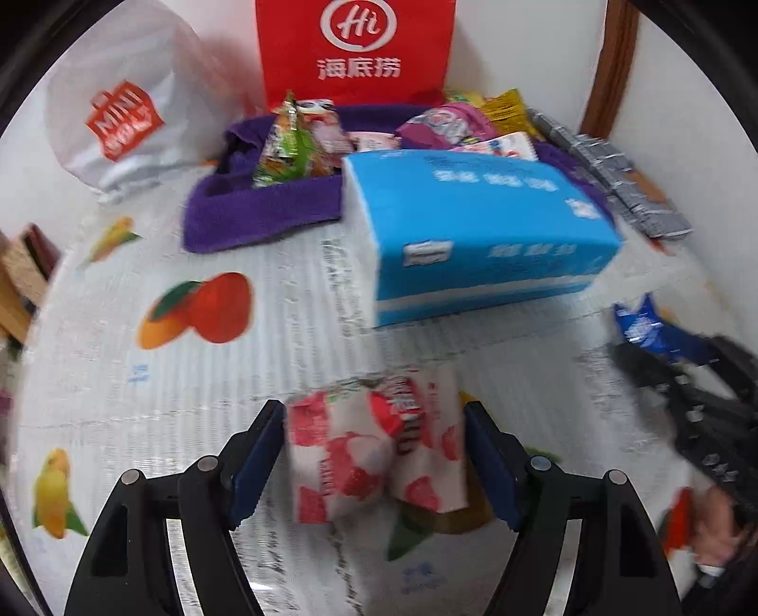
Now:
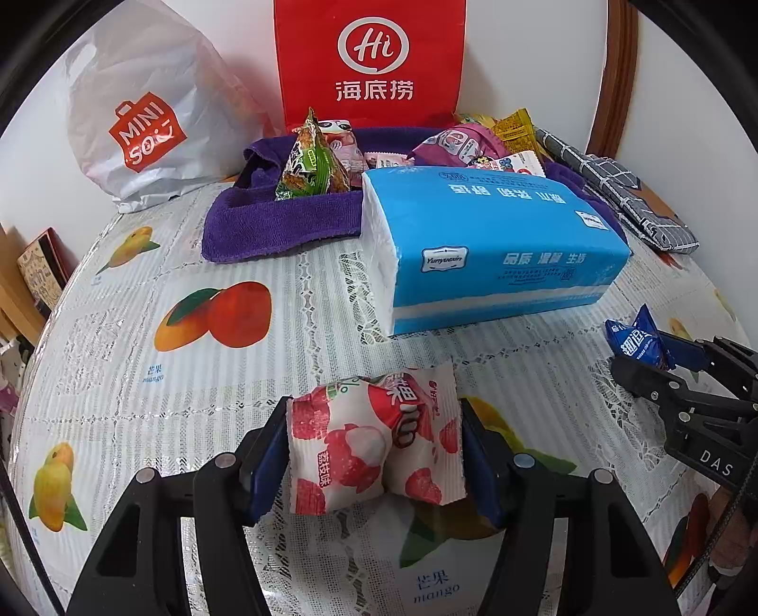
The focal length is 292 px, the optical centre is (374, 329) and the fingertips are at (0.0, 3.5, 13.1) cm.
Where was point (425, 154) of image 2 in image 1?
[410, 134]
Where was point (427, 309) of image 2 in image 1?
[411, 301]
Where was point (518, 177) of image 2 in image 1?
[506, 161]
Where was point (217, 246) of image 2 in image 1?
[197, 236]
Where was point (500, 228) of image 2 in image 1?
[487, 218]
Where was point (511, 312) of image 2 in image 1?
[497, 301]
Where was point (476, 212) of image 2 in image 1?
[461, 201]
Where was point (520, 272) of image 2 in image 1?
[507, 263]
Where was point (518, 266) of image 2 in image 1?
[505, 258]
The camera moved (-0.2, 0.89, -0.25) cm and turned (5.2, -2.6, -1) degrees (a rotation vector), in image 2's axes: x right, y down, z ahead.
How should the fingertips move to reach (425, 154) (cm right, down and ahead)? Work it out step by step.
Match in image 1: (410, 134)
Lens distortion: too large to triangulate
Depth by eye ~ 22.6 cm
Right of the camera ~ 4.6 cm
Down from the camera ~ -15.7 cm
Offset = (right, down, depth) - fingertips = (4.6, -15.7, 22.6) - (0.0, 3.5, 13.1) = (4.6, -19.2, 9.5) cm
Between the fingers? no
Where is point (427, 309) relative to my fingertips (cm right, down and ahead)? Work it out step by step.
Match in image 1: (411, 301)
Lens distortion: small
Without the rotation = (411, 301) rotated by (-5.2, 2.6, 1) degrees = (425, 328)
Parallax in y = 328 - 309 = 19 px
Pixels from centre = 328 - 329 = -1 px
Depth = (focal length * move down - pixels from centre * move ahead) / parallax = (292 * 0.89 - (-1) * (-0.25)) / 19 = (259.88 - 0.25) / 19 = 259.63 / 19 = 13.7 cm
Right of the camera = (x - centre x) * depth / focal length = (427 - 374) * 13.7 / 292 = 2.5 cm
Down from the camera = (y - centre y) * depth / focal length = (309 - 329) * 13.7 / 292 = -0.9 cm
Offset = (right, down, depth) - fingertips = (2.5, -0.9, 13.7) - (0.0, 3.5, 13.1) = (2.5, -4.4, 0.6) cm
Between the fingers? no
